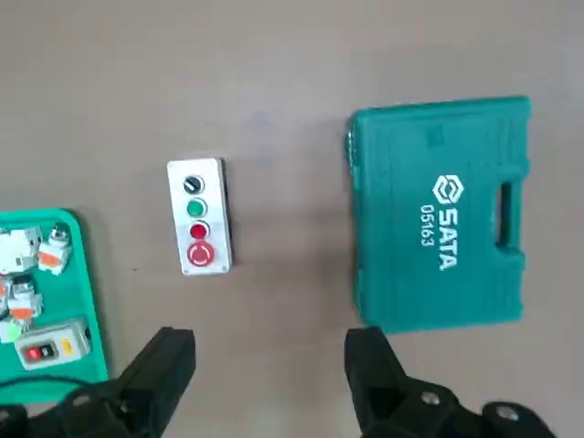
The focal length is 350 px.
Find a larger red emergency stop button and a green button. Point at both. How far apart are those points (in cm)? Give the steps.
Larger red emergency stop button: at (199, 253), depth: about 50.6 cm
Green button: at (195, 209), depth: about 50.1 cm
Gap across the image: about 6.3 cm
Depth gap = 50.6 - 50.1 = 0.5 cm
Straight-line distance = sqrt(gap across the image^2 + depth gap^2) = sqrt(6.3^2 + 0.5^2) = 6.3 cm
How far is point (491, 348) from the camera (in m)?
0.642
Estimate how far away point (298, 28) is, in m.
0.527
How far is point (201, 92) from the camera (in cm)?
54.1
